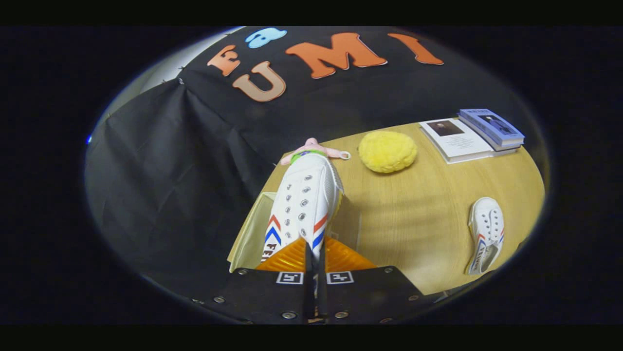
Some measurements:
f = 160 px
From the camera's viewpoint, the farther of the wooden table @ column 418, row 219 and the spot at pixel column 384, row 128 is the spot at pixel column 384, row 128.
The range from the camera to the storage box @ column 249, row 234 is 29 cm.
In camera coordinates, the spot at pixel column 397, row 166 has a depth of 37 cm.
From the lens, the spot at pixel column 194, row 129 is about 71 cm away.
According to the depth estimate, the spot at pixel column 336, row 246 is 11 cm from the camera.
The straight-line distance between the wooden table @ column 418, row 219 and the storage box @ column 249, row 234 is 37 cm.
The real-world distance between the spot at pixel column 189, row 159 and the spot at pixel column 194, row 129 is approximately 22 cm.
